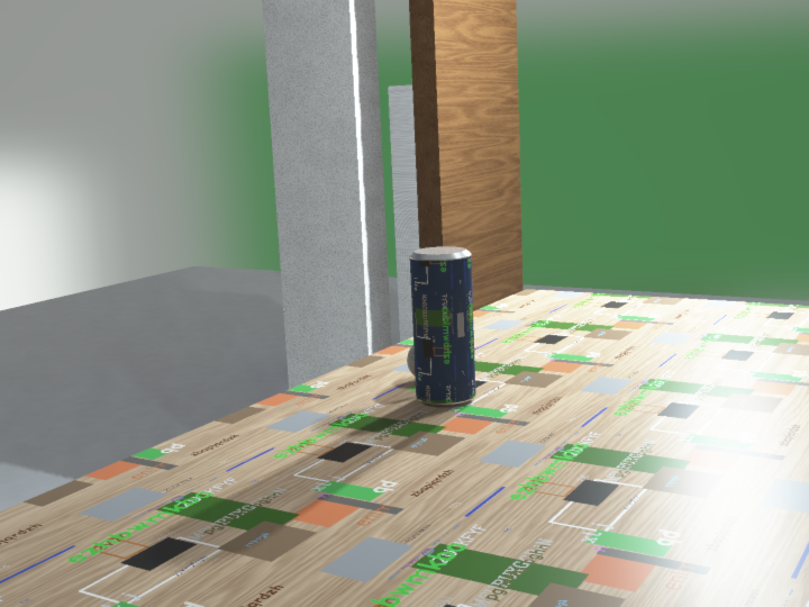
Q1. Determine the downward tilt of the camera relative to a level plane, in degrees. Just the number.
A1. 11

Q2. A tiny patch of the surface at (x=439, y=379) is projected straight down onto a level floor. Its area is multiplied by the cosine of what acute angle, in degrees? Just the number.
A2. 90

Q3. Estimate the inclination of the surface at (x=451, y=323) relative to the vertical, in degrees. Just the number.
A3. 0

